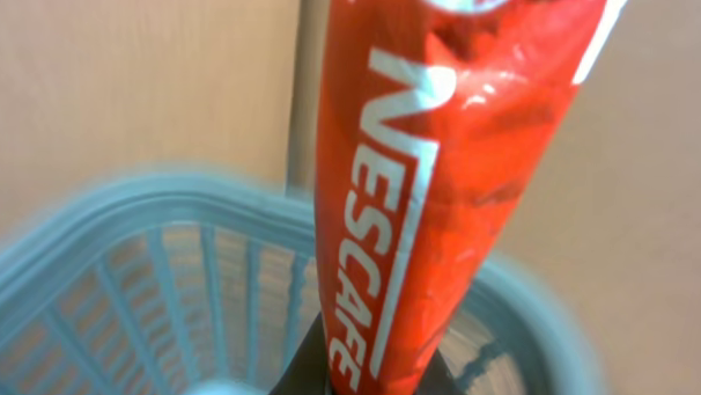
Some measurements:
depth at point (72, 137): 14.2 in
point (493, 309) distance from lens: 8.8 in
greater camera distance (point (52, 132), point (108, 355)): Point (52, 132)
